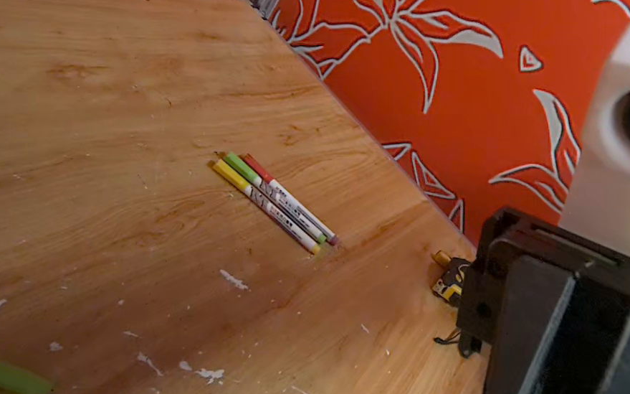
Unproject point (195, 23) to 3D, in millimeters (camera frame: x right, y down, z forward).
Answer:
(-154, -229, 763)

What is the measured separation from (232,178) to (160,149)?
7.1 centimetres

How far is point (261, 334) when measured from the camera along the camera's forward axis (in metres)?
0.472

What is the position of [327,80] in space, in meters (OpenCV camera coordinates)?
(0.031, -0.204, 0.940)

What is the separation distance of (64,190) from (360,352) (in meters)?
0.286

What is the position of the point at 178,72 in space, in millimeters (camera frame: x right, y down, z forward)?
(-153, -142, 669)

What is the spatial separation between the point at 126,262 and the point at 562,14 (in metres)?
0.625

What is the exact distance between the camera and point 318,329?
50.2 cm

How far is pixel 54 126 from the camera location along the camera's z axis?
1.720 ft

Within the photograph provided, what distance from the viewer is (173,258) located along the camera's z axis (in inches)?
19.07

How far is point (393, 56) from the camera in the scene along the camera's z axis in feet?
2.776

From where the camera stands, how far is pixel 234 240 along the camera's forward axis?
531mm

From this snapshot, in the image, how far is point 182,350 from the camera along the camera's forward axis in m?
0.433

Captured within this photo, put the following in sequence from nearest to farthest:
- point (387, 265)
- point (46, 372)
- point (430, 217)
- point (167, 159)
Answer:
point (46, 372)
point (167, 159)
point (387, 265)
point (430, 217)

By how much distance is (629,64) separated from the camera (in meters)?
0.095

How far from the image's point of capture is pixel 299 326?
1.627 ft

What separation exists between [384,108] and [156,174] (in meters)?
0.451

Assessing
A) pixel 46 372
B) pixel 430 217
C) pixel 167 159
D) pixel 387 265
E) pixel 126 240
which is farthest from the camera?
pixel 430 217

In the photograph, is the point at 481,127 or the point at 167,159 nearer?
the point at 167,159

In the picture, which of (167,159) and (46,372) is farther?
(167,159)

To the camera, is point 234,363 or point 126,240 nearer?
point 234,363

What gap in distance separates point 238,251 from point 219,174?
0.322 ft

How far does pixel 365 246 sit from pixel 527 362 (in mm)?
500
